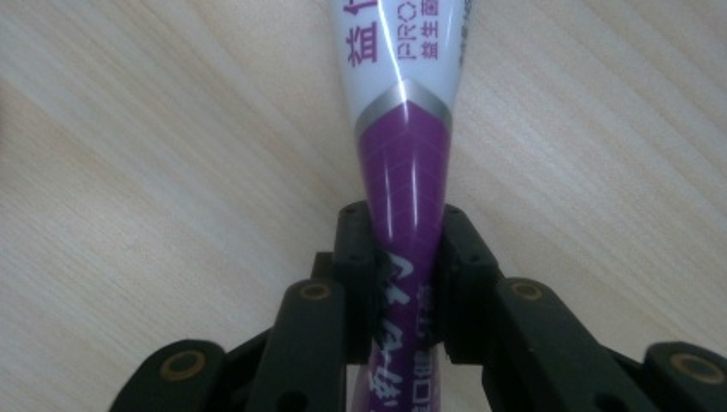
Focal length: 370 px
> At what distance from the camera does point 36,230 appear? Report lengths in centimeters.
approximately 12.3 centimeters
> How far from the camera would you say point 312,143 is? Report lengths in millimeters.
approximately 116 millimeters
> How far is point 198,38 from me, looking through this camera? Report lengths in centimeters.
approximately 11.1 centimeters
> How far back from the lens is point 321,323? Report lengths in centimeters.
approximately 6.1 centimeters
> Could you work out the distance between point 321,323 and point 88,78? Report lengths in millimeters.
approximately 111 millimeters
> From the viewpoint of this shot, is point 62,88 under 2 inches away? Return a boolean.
false
